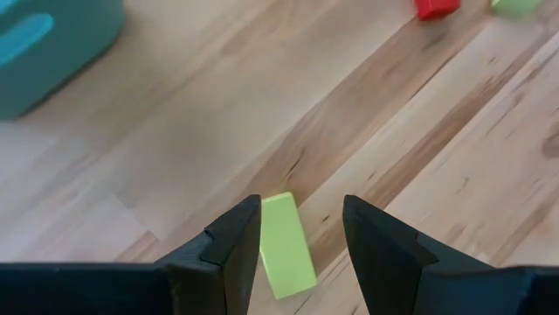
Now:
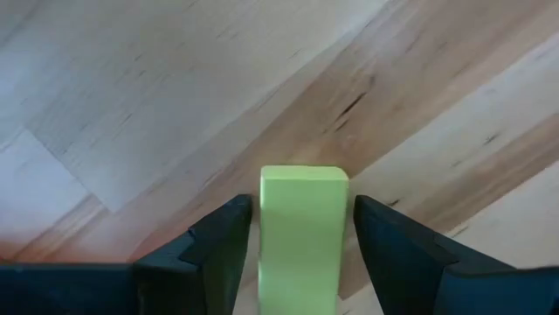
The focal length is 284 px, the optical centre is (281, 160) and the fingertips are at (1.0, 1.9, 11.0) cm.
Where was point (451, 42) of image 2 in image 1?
[348, 119]
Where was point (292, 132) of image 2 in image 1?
[264, 183]
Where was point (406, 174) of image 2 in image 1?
[329, 201]
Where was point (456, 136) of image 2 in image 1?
[353, 176]
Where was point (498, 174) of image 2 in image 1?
[378, 196]
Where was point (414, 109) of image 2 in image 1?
[329, 162]
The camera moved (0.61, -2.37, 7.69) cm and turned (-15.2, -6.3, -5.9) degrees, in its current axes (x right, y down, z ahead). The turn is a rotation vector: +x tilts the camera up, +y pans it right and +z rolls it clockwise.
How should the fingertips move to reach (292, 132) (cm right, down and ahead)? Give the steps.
Same point in image 1: (264, 183)
Lens distortion: small
With the camera's turn undone = (264, 183) rotated by (15.2, 6.3, 5.9) degrees = (297, 107)
Disparity in y = 107 - 132 = -25 px
Pixels from centre = 107 - 160 = -53 px
Depth = (focal length · move down - pixels from centre · move ahead) / disparity = (284 · (-2.37) - (-53) · 7.69) / (-25) = (-673.08 - (-407.57)) / (-25) = -265.51 / (-25) = 10.6 cm
Right of the camera = (x - centre x) · depth / focal length = (292 - 281) · 10.6 / 284 = 0.4 cm
Down from the camera = (y - centre y) · depth / focal length = (132 - 160) · 10.6 / 284 = -1.0 cm
From the fingertips = (right, down, depth) - fingertips = (0.4, -1.0, 10.6) - (1.0, 1.9, 11.0) = (-0.6, -2.9, -0.4) cm
If I closed now, would that point be between the fingertips? no
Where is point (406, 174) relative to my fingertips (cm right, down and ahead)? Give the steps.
Same point in image 1: (329, 201)
Lens distortion: small
With the camera's turn undone = (329, 201) rotated by (15.2, 6.3, 5.9) degrees = (361, 132)
Disparity in x = 361 - 406 = -45 px
Pixels from centre = 361 - 281 = 80 px
Depth = (focal length · move right - pixels from centre · move ahead) / disparity = (284 · 0.61 - 80 · 7.69) / (-45) = (173.24 - 615.2) / (-45) = -441.96 / (-45) = 9.8 cm
Right of the camera = (x - centre x) · depth / focal length = (406 - 281) · 9.8 / 284 = 4.3 cm
Down from the camera = (y - centre y) · depth / focal length = (174 - 160) · 9.8 / 284 = 0.5 cm
From the fingertips = (right, down, depth) - fingertips = (4.3, 0.5, 9.8) - (1.0, 1.9, 11.0) = (3.3, -1.4, -1.2) cm
If I closed now, would that point be between the fingertips? maybe
